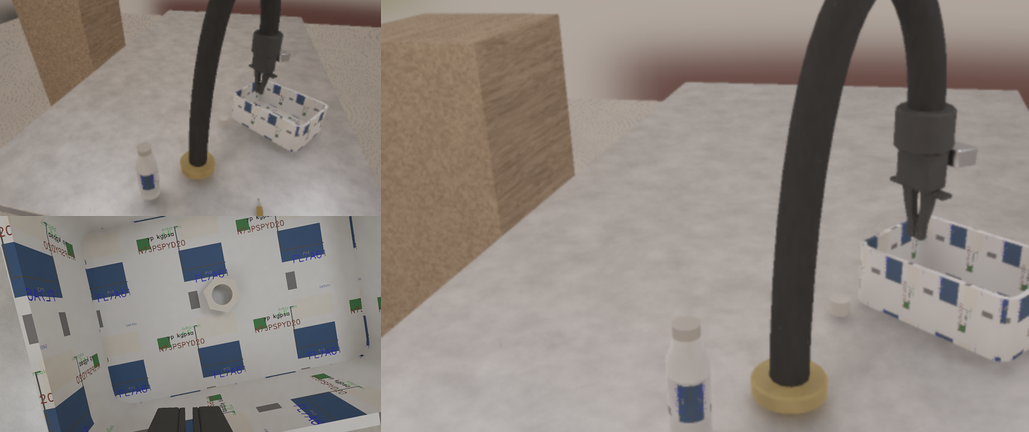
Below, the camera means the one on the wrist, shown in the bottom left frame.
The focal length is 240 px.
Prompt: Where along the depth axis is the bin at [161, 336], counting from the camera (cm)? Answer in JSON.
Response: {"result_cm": 20.2}

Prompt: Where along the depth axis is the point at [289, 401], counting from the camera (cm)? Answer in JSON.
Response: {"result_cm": 15.4}

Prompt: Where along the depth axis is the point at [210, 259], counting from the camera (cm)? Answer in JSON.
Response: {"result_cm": 19.8}

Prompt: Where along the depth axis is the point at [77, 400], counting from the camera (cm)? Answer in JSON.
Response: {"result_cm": 14.2}

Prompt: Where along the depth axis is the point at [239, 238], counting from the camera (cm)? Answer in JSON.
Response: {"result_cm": 19.7}

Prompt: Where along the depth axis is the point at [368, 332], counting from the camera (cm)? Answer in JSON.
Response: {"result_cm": 20.1}

